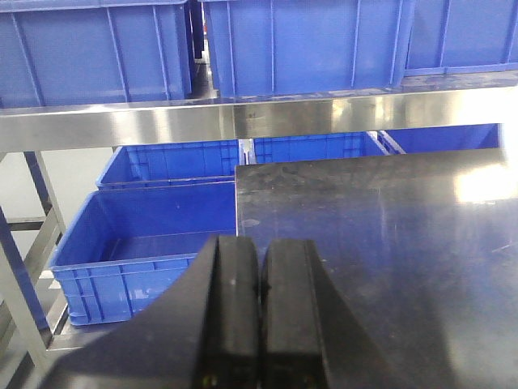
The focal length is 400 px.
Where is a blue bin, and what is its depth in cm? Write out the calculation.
Location: (279, 46)
Edges: (210, 48), (407, 48)
Apparent size = 407 - 210 = 197 px
Physical size ≈ 31.5 cm
Depth = focal length · physical size / apparent size = 400 · 31.5 / 197 = 64.0 cm
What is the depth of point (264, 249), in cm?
44.6
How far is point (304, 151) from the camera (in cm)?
151.3
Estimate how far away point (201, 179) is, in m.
1.142
